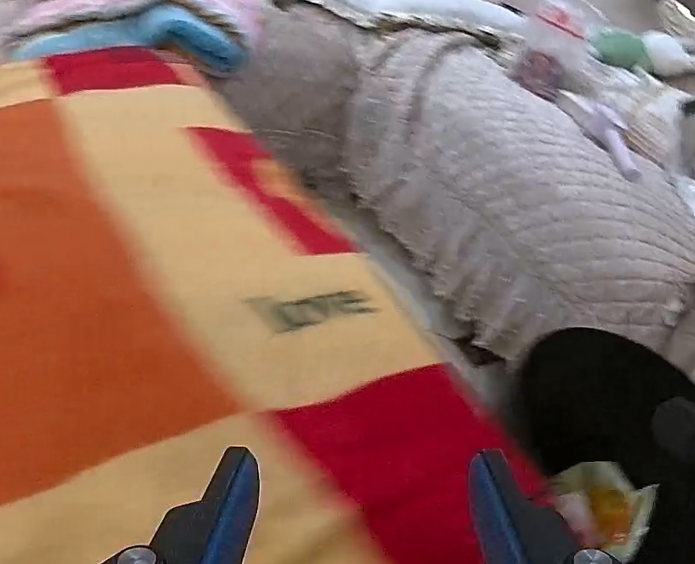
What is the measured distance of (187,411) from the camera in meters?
0.19

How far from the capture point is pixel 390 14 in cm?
125.0

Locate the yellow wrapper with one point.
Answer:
(605, 505)

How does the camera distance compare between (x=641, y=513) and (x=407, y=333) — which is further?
(x=641, y=513)

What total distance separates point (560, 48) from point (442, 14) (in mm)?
397

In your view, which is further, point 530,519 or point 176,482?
point 176,482

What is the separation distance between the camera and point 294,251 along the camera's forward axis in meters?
0.29

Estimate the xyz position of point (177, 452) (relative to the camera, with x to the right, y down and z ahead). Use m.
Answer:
(-0.061, 0.059, 0.172)

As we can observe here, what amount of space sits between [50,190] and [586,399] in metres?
0.39

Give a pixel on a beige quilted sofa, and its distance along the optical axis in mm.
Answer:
[507, 199], 889 mm

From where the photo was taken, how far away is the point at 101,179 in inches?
11.52

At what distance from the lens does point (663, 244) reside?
2.346 feet

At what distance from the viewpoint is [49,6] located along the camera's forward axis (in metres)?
0.80

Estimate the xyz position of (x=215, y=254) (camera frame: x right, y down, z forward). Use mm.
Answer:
(-68, -15, 265)

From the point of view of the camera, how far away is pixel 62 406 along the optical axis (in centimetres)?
17.5

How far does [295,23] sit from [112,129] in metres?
0.94

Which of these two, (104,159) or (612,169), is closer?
(104,159)

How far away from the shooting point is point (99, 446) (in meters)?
0.17

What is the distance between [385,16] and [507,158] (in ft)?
2.04
